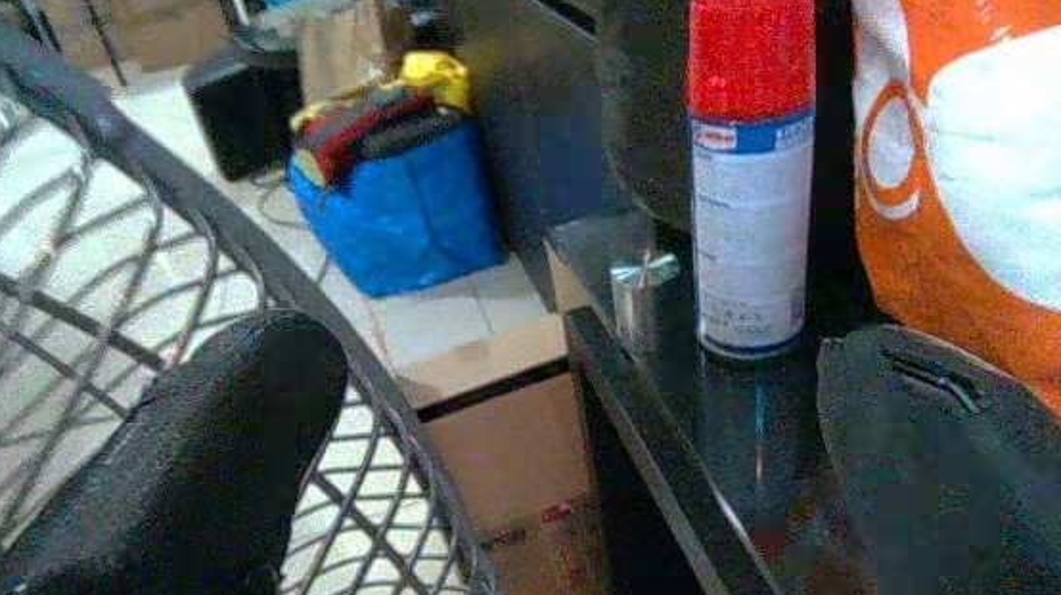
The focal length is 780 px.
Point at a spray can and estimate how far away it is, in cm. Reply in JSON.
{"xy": [753, 157], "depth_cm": 36.4}
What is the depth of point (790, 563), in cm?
32.3
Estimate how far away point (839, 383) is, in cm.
9.5
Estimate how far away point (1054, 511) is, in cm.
6.3
